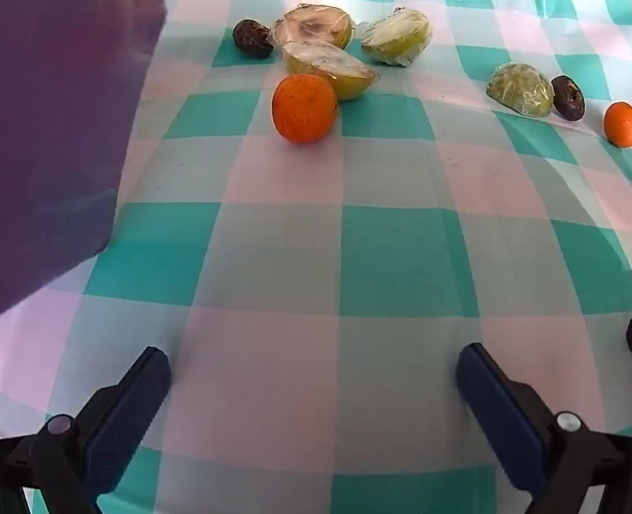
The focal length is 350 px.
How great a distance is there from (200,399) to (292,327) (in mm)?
42

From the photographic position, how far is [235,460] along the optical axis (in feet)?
0.310

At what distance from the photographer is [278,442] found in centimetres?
9.9

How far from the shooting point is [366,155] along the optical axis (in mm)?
179

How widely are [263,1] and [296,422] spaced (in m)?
0.356

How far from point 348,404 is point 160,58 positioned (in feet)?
0.937

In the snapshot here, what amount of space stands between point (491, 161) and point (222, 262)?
0.158 metres

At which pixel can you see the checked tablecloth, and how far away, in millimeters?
(373, 278), 134 millimeters

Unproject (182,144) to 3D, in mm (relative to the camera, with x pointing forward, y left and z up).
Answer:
(190, 80, 67)

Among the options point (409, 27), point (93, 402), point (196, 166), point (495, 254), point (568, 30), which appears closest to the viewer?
point (93, 402)

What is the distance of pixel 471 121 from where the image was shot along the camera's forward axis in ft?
0.673

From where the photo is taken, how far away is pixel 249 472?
0.092 metres

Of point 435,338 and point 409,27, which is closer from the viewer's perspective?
point 435,338

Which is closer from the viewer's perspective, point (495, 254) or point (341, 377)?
point (341, 377)

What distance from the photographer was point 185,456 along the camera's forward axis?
94 millimetres

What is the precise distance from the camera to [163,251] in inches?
5.63

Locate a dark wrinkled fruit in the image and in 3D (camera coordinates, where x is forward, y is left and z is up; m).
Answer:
(252, 38), at (0.248, 0.053, 0.184)

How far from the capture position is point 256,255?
141 millimetres

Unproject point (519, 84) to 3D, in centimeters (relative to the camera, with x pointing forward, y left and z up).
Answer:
(20.9, -15.7, 13.2)
